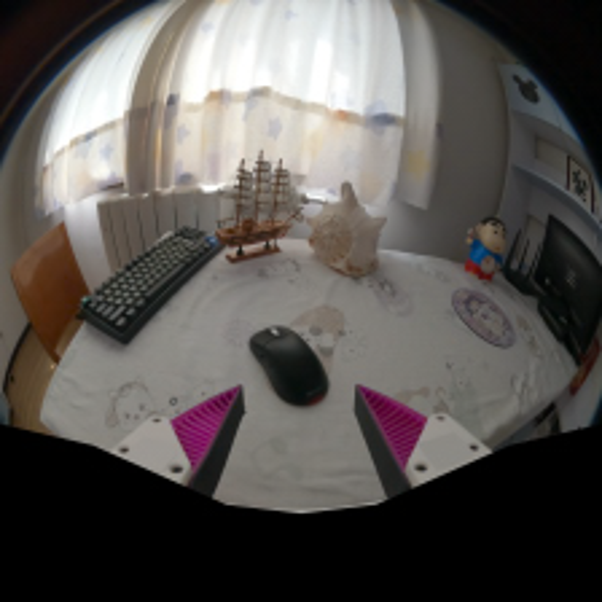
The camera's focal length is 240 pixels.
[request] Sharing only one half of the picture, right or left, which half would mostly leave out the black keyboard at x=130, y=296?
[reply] right
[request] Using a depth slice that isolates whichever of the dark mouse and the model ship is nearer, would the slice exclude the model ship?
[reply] yes
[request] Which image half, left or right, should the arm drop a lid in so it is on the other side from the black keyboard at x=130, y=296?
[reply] right
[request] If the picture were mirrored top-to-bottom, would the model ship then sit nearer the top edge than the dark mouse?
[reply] no
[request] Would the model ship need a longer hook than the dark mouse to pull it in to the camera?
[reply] yes
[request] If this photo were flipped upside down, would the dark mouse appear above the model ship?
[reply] yes
